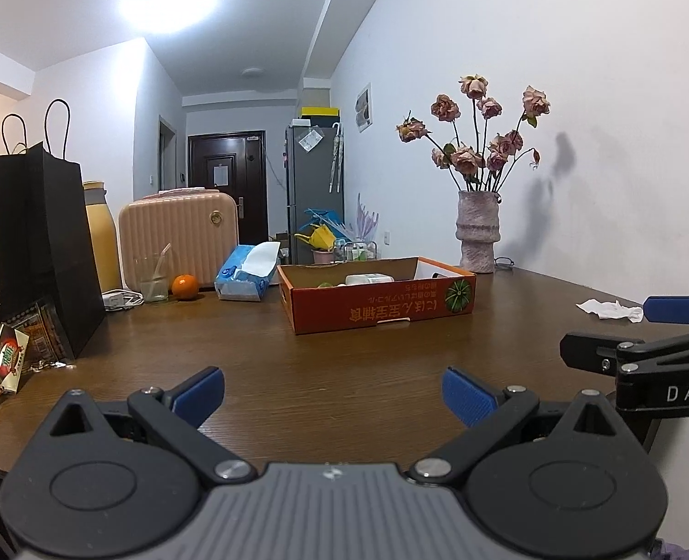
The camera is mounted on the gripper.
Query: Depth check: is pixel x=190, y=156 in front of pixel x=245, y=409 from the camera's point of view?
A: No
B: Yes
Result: A: No
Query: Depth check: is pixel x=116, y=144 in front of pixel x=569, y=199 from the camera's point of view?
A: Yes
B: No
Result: B: No
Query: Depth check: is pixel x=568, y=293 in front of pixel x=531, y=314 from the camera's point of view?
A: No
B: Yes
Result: A: No
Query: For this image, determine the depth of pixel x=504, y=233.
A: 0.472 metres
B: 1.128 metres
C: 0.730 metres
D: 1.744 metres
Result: B: 1.128 metres
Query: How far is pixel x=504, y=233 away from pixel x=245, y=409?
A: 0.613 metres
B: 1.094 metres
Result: B: 1.094 metres
